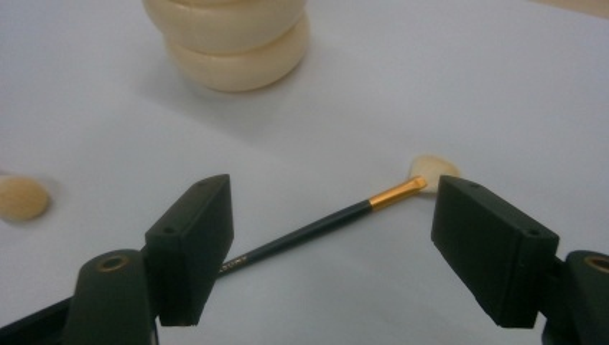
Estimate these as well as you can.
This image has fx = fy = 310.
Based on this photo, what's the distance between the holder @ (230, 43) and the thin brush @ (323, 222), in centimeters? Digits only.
11.5
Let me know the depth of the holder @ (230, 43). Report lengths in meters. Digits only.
0.180
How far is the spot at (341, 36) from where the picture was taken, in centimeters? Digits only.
24.4
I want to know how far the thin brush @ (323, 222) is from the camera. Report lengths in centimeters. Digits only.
16.9
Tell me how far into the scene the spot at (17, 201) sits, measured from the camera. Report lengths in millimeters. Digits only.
172
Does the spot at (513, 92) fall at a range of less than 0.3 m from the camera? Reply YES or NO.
YES
